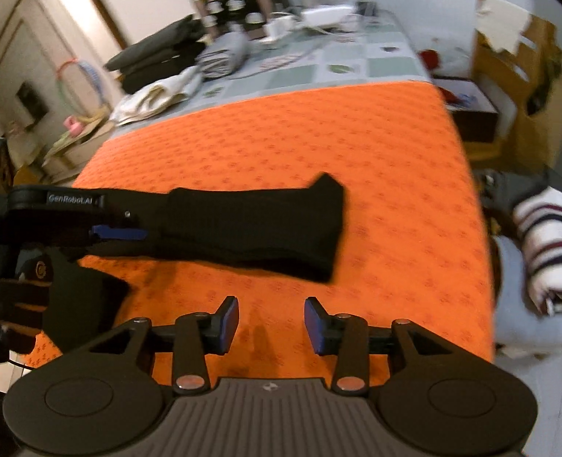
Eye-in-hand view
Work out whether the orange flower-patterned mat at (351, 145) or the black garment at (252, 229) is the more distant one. the orange flower-patterned mat
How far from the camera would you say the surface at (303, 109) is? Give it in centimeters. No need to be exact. I'd say 38 cm.
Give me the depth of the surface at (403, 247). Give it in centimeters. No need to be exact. Maybe 21 cm.
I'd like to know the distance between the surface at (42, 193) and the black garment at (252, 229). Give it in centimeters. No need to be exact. About 18 cm.
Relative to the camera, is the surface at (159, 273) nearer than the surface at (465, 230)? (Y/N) N
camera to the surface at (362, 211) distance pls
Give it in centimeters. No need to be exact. Roughly 24 cm.
